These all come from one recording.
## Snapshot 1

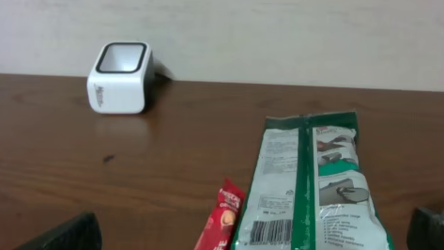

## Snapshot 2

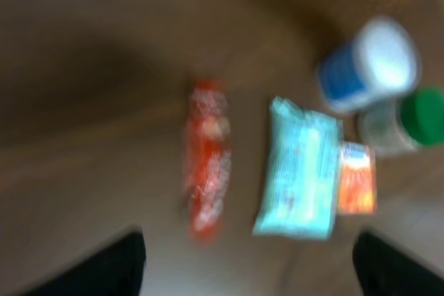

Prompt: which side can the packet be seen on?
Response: Right

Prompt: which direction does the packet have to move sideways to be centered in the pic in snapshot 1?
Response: Left

